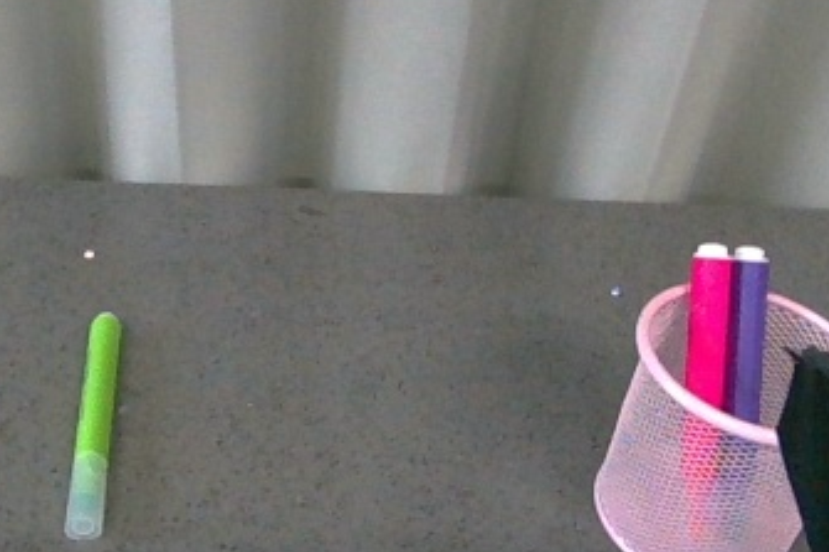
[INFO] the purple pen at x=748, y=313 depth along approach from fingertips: 8.9 in
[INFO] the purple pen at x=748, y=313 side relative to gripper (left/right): right
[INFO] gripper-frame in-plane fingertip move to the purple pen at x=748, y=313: right: 6.8 in; down: 6.5 in
